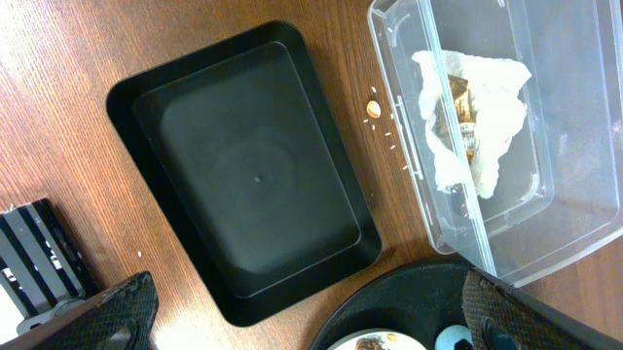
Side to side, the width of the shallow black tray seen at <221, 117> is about 19.9 cm.
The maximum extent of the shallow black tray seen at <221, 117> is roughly 28.2 cm.
